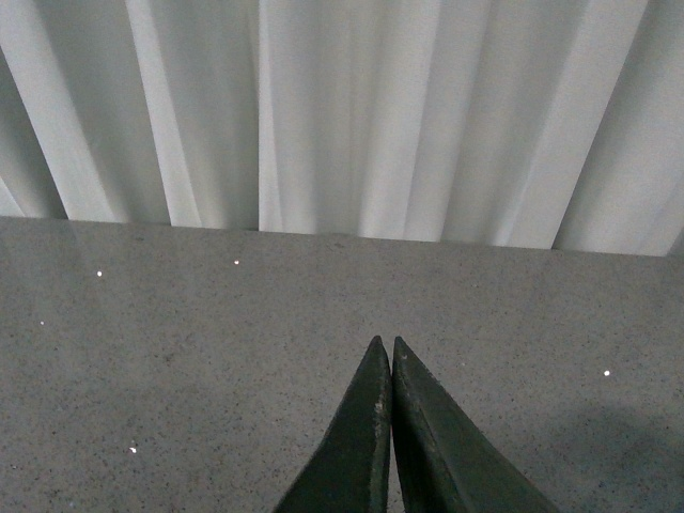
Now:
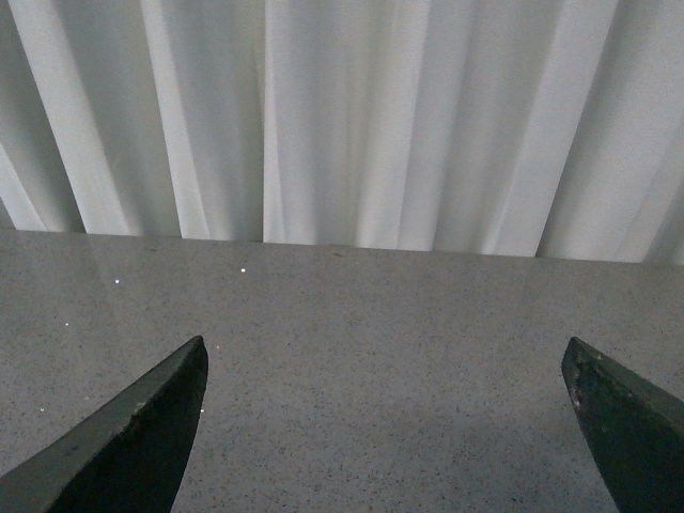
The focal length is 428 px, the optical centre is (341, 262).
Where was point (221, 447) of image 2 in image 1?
[208, 468]
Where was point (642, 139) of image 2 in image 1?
[678, 122]
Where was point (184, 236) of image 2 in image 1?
[173, 224]
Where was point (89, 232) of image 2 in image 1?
[71, 218]
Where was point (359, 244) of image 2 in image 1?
[362, 233]
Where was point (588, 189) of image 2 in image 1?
[612, 177]
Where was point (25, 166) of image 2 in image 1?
out of view
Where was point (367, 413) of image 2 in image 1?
hidden
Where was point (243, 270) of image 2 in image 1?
[236, 262]
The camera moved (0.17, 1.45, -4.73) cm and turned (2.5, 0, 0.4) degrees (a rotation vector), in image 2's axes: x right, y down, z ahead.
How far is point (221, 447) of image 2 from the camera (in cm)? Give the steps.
In image 1: (208, 468)
Lens distortion: small
Corrected for the turn = (208, 468) rotated by (-2.5, 0, -0.4) degrees = (207, 492)
Shift in y = 492 - 447 = 45 px
Pixels from centre = 492 - 262 = 230 px
Depth = (focal length × move down - pixels from centre × move ahead) / shift = (428 × 1.45 - 230 × (-4.73)) / 45 = (620.6 - (-1087.9)) / 45 = 1708.5 / 45 = 38.0 cm
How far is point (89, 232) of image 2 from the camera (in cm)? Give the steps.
In image 1: (71, 218)
Lens distortion: small
Corrected for the turn = (71, 218) rotated by (-2.5, 0, -0.4) degrees = (72, 239)
Shift in x = 72 - 89 = -17 px
Pixels from centre = 72 - 341 = -269 px
Depth = (focal length × move right - pixels from centre × move ahead) / shift = (428 × 0.17 - (-269) × (-4.73)) / (-17) = (72.76 - 1272.37) / (-17) = -1199.61 / (-17) = 70.6 cm
